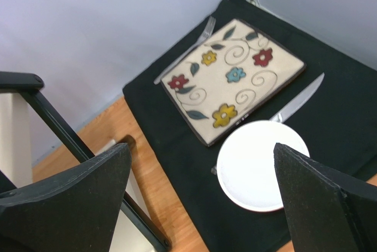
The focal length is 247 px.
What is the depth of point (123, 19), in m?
0.51
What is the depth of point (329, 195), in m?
0.08
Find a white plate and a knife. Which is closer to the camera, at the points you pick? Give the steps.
White plate: pixel (256, 163), depth ~ 34.7 cm
Knife: pixel (299, 99), depth ~ 38.7 cm
Depths: 34.7 < 38.7
Closer: white plate
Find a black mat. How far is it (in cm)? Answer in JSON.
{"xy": [356, 94], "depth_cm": 35.3}
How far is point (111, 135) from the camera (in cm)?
54.3
